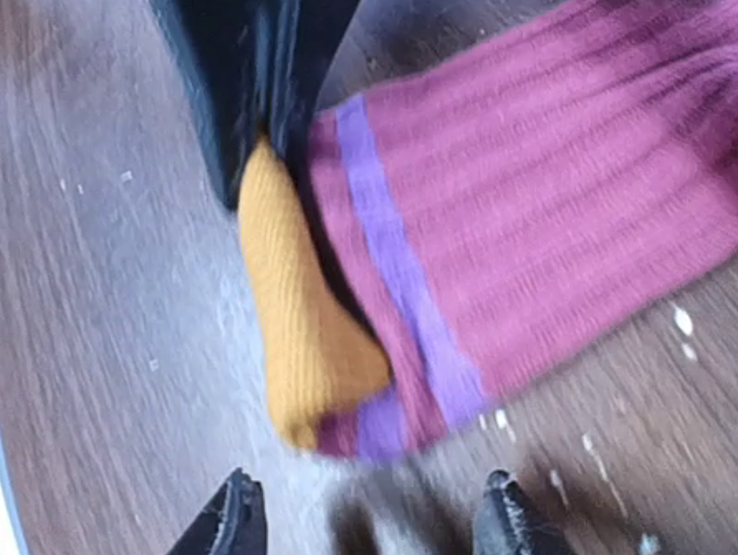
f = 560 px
the pink sock seen at (x=522, y=193) depth along approach from the gripper tips (cm): 4.7
required lateral move for the pink sock seen at (x=522, y=193): right
the pink sock seen at (x=522, y=193) vertical offset from gripper line, tool frame (cm): up by 4.0
